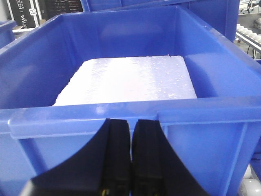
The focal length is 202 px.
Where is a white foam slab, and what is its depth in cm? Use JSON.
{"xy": [126, 79], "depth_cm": 41.0}
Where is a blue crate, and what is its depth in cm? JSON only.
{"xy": [122, 110], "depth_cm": 16.1}
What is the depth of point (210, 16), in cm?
56.9
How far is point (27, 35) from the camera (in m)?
0.39
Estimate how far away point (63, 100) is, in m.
0.37
